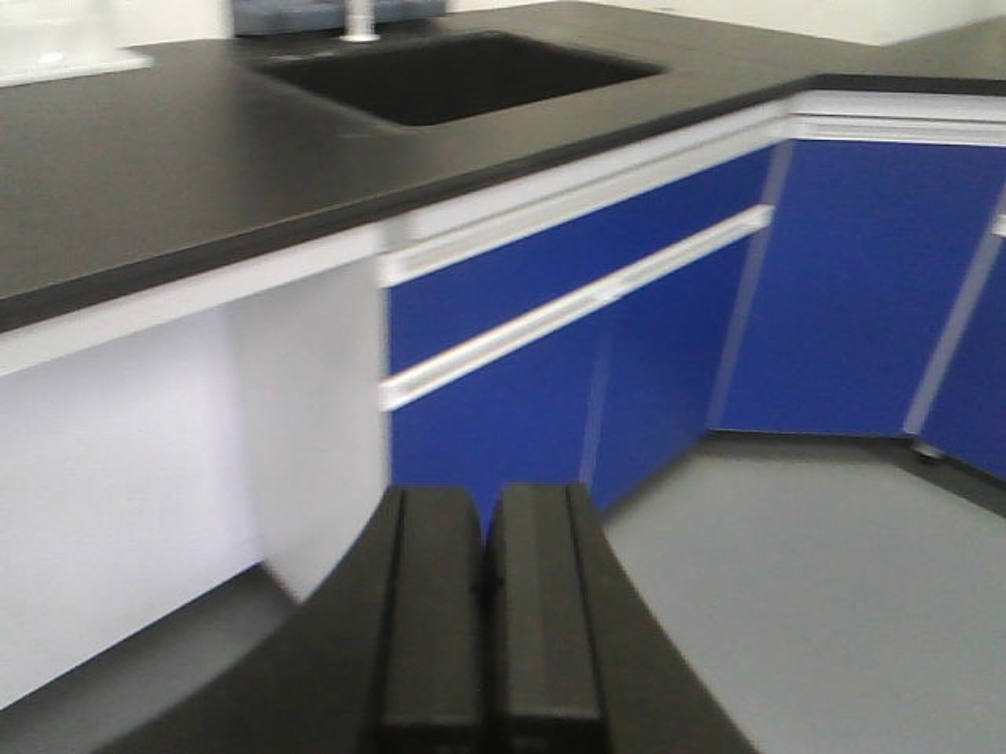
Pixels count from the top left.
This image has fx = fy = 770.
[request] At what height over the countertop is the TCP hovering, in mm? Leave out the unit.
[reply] 150
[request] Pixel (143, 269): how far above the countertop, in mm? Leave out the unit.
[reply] 0
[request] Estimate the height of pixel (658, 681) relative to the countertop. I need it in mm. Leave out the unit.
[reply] 169
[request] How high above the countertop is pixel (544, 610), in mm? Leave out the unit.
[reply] 165
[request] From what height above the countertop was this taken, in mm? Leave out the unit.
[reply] 238
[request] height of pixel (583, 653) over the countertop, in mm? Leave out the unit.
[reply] 168
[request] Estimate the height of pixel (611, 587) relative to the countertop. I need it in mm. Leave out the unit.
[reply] 163
